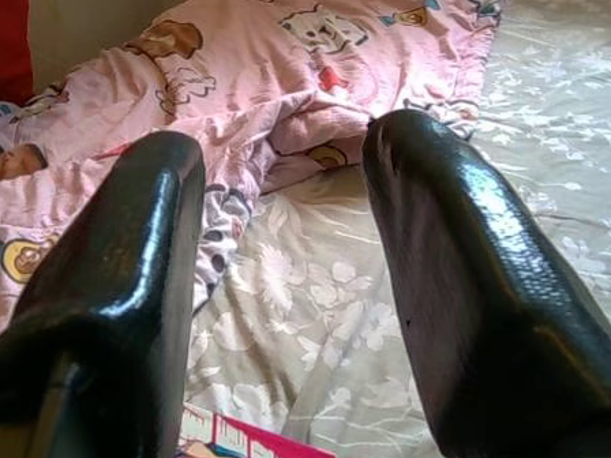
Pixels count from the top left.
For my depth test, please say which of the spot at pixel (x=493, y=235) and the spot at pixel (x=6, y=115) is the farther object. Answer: From the camera's viewpoint, the farther of the spot at pixel (x=493, y=235) and the spot at pixel (x=6, y=115) is the spot at pixel (x=6, y=115).
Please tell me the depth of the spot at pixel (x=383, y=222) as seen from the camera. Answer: The depth of the spot at pixel (x=383, y=222) is 95 mm.
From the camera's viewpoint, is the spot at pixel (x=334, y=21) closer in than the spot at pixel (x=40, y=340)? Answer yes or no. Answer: No
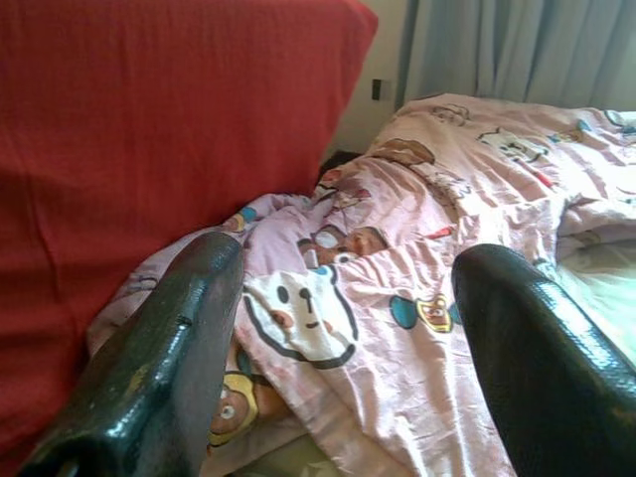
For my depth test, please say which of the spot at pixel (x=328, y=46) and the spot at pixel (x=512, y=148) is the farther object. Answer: From the camera's viewpoint, the farther of the spot at pixel (x=328, y=46) and the spot at pixel (x=512, y=148) is the spot at pixel (x=512, y=148).
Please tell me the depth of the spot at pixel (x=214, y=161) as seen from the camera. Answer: The depth of the spot at pixel (x=214, y=161) is 588 mm.
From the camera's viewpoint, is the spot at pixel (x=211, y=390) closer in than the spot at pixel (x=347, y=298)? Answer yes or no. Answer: Yes
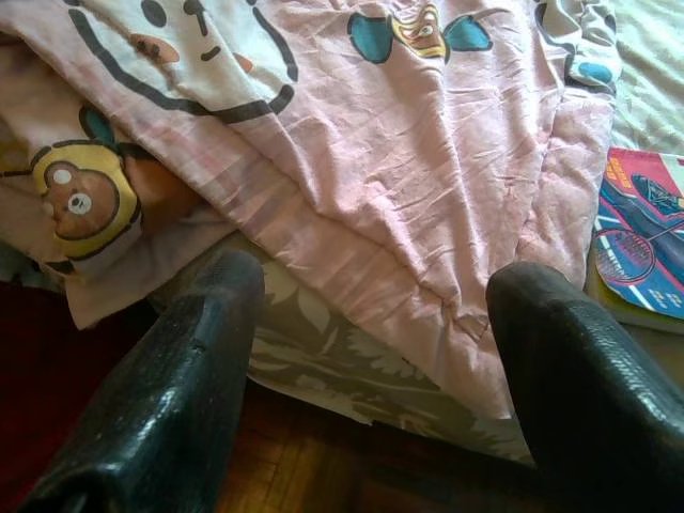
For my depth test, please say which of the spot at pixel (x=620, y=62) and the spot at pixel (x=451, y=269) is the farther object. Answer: From the camera's viewpoint, the farther of the spot at pixel (x=620, y=62) and the spot at pixel (x=451, y=269) is the spot at pixel (x=620, y=62).
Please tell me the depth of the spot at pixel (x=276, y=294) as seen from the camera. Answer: The depth of the spot at pixel (x=276, y=294) is 353 mm.
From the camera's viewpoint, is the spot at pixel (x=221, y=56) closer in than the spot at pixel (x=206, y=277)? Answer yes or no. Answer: No
